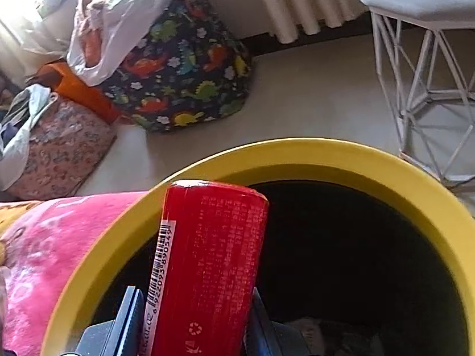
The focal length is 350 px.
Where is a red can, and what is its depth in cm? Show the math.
Location: (200, 322)
Endpoints: (144, 313), (245, 332)
Apparent size = √((245 − 144)² + (332 − 313)²) = 103 px
True size ≈ 3.1 cm
Distance = focal length × true size ÷ apparent size = 350 × 3.1 ÷ 103 = 10.5 cm
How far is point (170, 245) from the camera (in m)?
0.103
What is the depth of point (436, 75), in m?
0.770
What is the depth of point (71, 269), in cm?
30.5
